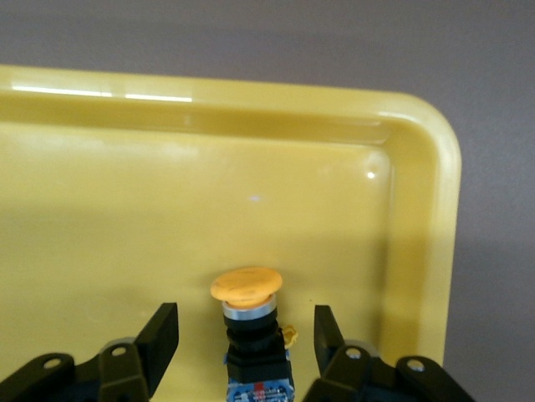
How far are the fingers' ends from the orange-capped button at [249, 322], in millimetres? 3
